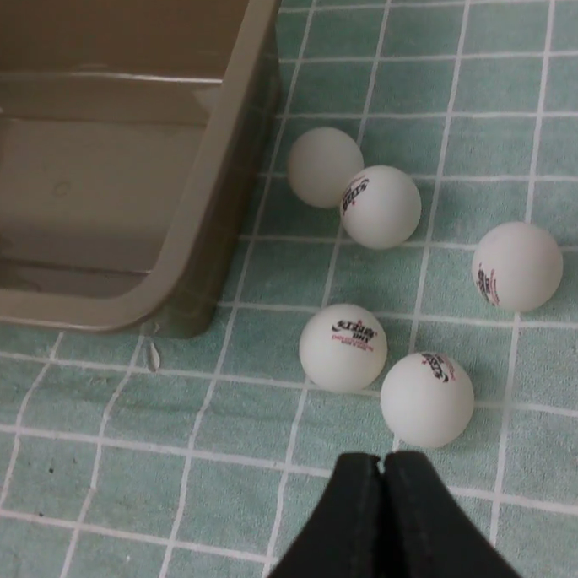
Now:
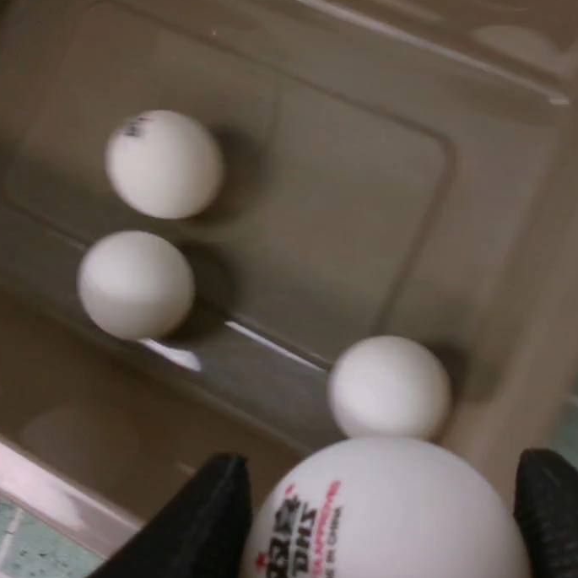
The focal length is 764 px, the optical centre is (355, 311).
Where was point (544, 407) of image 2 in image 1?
[225, 153]
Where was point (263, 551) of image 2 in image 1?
on the gripper
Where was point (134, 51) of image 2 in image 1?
[3, 143]
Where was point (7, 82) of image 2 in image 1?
out of view
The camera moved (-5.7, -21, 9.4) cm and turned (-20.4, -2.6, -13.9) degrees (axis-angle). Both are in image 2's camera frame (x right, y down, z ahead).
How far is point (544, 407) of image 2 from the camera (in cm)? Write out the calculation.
In image 1: (225, 153)
Lens distortion: small
Corrected for the turn = (225, 153) rotated by (20.4, 2.6, 13.9) degrees = (327, -192)
Disparity in y = -192 - 407 = -599 px
Pixels from centre = -192 - 311 = -503 px
Depth = (focal length × move down - pixels from centre × move ahead) / disparity = (764 × (-21) - (-503) × 9.4) / (-599) = (-16044 - (-4728.2)) / (-599) = -11315.8 / (-599) = 18.9 cm
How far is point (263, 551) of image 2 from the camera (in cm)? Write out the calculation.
In image 1: it moves with the camera, so can't triangulate
Depth ≈ 9.5 cm
